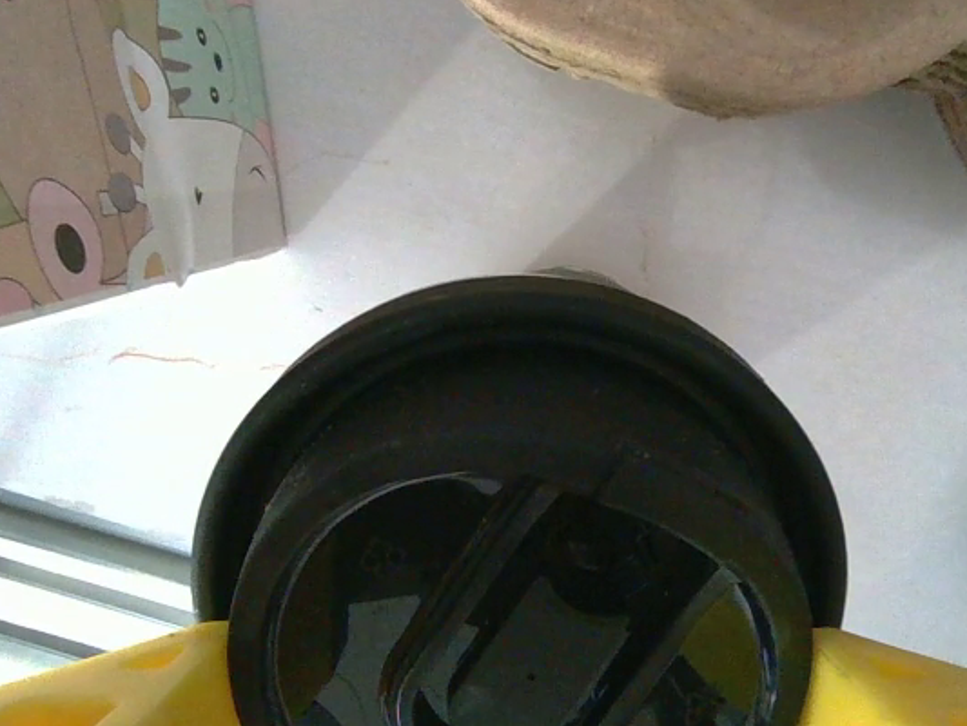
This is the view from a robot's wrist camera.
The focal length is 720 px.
Can you tell me whether moving the gripper 0.02 m forward would leave its fingertips short of the brown moulded pulp cup carrier seen at (752,37)? Return a boolean.
True
Please state how far the brown moulded pulp cup carrier seen at (752,37) has to travel left/right, up/down and forward/back, in directions relative to the camera, to get to the small dark takeout coffee cup seen at (519,554).
0.037 m to the left, 0.075 m down, 0.030 m back
